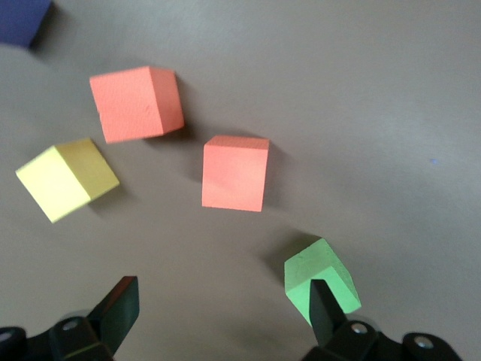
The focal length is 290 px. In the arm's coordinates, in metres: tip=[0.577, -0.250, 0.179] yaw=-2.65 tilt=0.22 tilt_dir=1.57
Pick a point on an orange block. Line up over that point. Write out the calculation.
Orange block: at (234, 159)
Where the gripper would land: (246, 210)
Gap right in the image: about -0.010 m
Gap up in the image: about 0.051 m
Image right, in the arm's axes = (cos(yaw), sin(yaw)) = (cos(-2.65), sin(-2.65)) = (-0.882, -0.472)
Image up, in the arm's axes = (-sin(yaw), cos(yaw)) = (0.472, -0.882)
Move = gap right * image right + gap up * image up = -0.010 * (-0.882, -0.472) + 0.051 * (0.472, -0.882) = (0.033, -0.040) m
Target = tip + move = (0.577, -0.250) + (0.033, -0.040) = (0.610, -0.290) m
Length of the move = sqrt(0.033^2 + (-0.040)^2) = 0.052 m
Lined up to begin with (within 0.02 m)? 0.052 >= 0.02, so no
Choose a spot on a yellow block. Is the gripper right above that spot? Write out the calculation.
Yellow block: at (71, 174)
Where the gripper would land: (246, 210)
Gap right in the image: about -0.180 m
Gap up in the image: about 0.034 m
Image right, in the arm's axes = (cos(yaw), sin(yaw)) = (cos(-2.65), sin(-2.65)) = (-0.882, -0.472)
Image up, in the arm's axes = (-sin(yaw), cos(yaw)) = (0.472, -0.882)
Move = gap right * image right + gap up * image up = -0.180 * (-0.882, -0.472) + 0.034 * (0.472, -0.882) = (0.175, 0.055) m
Target = tip + move = (0.577, -0.250) + (0.175, 0.055) = (0.752, -0.195) m
Length of the move = sqrt(0.175^2 + 0.055^2) = 0.183 m
Lined up (within 0.02 m)? 0.183 >= 0.02, so no
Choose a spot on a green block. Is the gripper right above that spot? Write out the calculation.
Green block: at (318, 262)
Where the gripper would land: (246, 210)
Gap right in the image: about 0.076 m
Gap up in the image: about -0.067 m
Image right, in the arm's axes = (cos(yaw), sin(yaw)) = (cos(-2.65), sin(-2.65)) = (-0.882, -0.472)
Image up, in the arm's axes = (-sin(yaw), cos(yaw)) = (0.472, -0.882)
Move = gap right * image right + gap up * image up = 0.076 * (-0.882, -0.472) + (-0.067) * (0.472, -0.882) = (-0.099, 0.023) m
Target = tip + move = (0.577, -0.250) + (-0.099, 0.023) = (0.478, -0.227) m
Length of the move = sqrt((-0.099)^2 + 0.023^2) = 0.102 m
Lined up (within 0.02 m)? 0.102 >= 0.02, so no
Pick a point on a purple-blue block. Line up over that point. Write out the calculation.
Purple-blue block: at (20, 15)
Where the gripper would land: (246, 210)
Gap right in the image: about -0.224 m
Gap up in the image: about 0.188 m
Image right, in the arm's axes = (cos(yaw), sin(yaw)) = (cos(-2.65), sin(-2.65)) = (-0.882, -0.472)
Image up, in the arm's axes = (-sin(yaw), cos(yaw)) = (0.472, -0.882)
Move = gap right * image right + gap up * image up = -0.224 * (-0.882, -0.472) + 0.188 * (0.472, -0.882) = (0.286, -0.060) m
Target = tip + move = (0.577, -0.250) + (0.286, -0.060) = (0.863, -0.310) m
Length of the move = sqrt(0.286^2 + (-0.060)^2) = 0.292 m
Lined up to begin with (within 0.02 m)? 0.292 >= 0.02, so no
